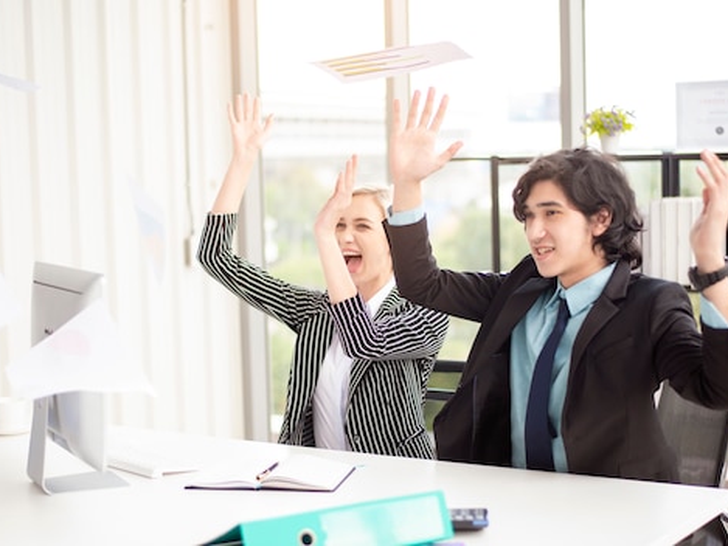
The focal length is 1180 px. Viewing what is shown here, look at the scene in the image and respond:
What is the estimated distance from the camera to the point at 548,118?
13.7 ft

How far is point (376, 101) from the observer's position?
4.66 metres

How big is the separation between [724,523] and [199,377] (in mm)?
2636

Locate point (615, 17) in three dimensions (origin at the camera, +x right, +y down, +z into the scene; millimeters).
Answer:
(870, -883, 4084)

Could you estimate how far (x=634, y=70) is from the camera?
13.3 ft

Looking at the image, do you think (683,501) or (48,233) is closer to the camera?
(683,501)

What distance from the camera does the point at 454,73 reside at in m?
4.43

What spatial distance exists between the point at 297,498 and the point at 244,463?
0.94 ft

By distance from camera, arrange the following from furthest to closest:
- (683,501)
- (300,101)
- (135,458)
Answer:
(300,101) → (135,458) → (683,501)

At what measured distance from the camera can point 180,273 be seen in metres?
4.54

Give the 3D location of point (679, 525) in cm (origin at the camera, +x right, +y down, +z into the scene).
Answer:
(55, 44, 207)

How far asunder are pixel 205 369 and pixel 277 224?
0.68 metres

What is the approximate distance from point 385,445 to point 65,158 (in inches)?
68.5

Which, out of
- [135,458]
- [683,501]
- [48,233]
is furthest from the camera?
[48,233]

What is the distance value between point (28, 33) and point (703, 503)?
8.94 ft

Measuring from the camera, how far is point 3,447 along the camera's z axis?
2836 millimetres

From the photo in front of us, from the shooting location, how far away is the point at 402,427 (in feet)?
9.79

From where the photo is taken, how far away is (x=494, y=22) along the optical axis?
14.2 feet

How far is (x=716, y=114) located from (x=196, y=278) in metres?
2.07

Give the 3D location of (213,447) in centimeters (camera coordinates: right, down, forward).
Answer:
(-35, 41, 278)

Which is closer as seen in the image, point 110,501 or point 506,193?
point 110,501

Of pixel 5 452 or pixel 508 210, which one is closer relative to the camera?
pixel 5 452

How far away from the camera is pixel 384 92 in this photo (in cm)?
461
